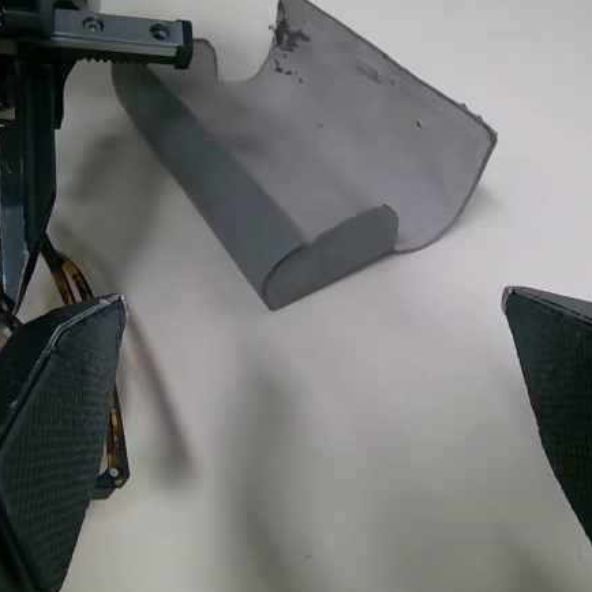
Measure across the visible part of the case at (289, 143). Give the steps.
Actual size ≈ 10.2 cm
Opposite edges: (198, 210), (398, 64)
Size in pixels = √((398 − 198)² + (210 − 64)²) = 248 px
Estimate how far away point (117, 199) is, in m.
0.237
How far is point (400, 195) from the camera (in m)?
0.240
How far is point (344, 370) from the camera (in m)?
0.182
